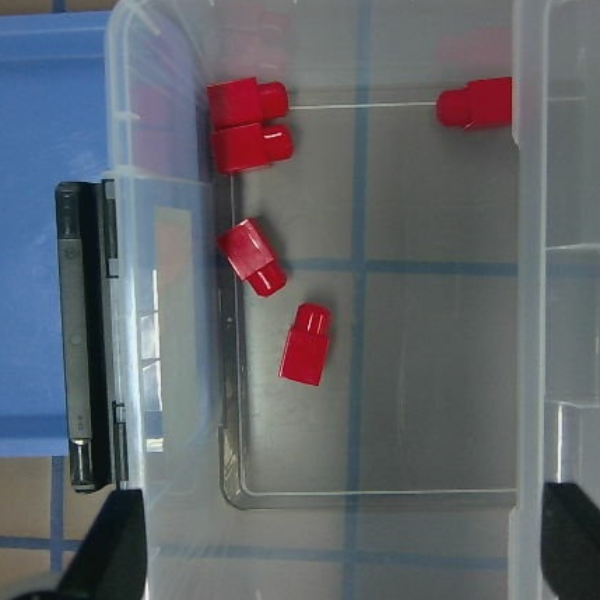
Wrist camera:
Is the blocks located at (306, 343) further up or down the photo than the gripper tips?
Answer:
The blocks located at (306, 343) is further up in the photo.
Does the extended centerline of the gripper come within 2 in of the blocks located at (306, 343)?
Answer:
yes
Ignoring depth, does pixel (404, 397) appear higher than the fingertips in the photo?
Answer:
Yes.
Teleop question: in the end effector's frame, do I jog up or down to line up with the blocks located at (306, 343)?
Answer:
The gripper should go down.
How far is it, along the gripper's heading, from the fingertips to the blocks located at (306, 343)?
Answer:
Something like 12.1 in.
